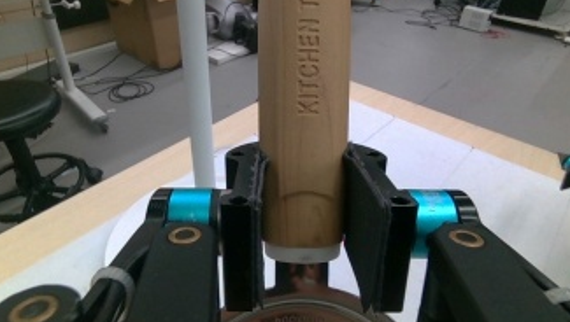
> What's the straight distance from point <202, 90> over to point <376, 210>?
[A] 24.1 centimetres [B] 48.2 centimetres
A
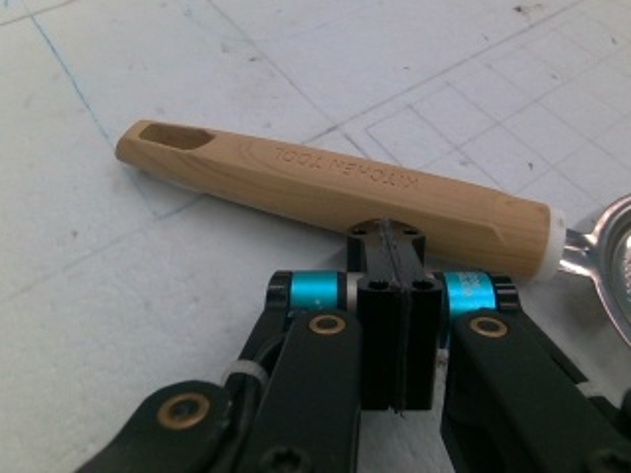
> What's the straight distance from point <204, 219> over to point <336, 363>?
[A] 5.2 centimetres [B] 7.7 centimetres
B
